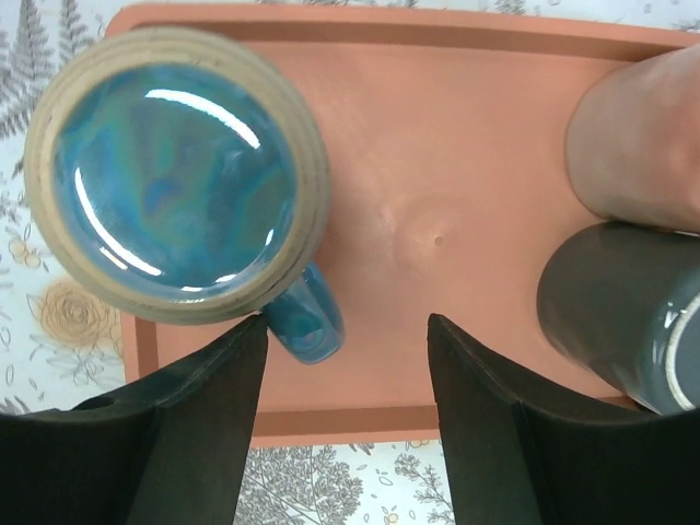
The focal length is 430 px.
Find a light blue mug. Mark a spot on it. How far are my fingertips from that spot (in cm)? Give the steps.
Where the fingertips would meet: at (346, 322), depth ≈ 14.9 cm
Light blue mug: at (178, 181), depth ≈ 11.4 cm
Ahead = object depth - fingertip depth = 11.4 - 14.9 = -3.5 cm
Right of the fingertips ≈ -4.4 cm
Down from the fingertips ≈ -4.2 cm
Distance = √(ahead² + right² + down²) = √((-3.5)² + (-4.4)² + (-4.2)²) = 7.0 cm
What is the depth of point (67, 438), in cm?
4.5
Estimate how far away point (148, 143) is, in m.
0.11
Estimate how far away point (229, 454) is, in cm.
10.2
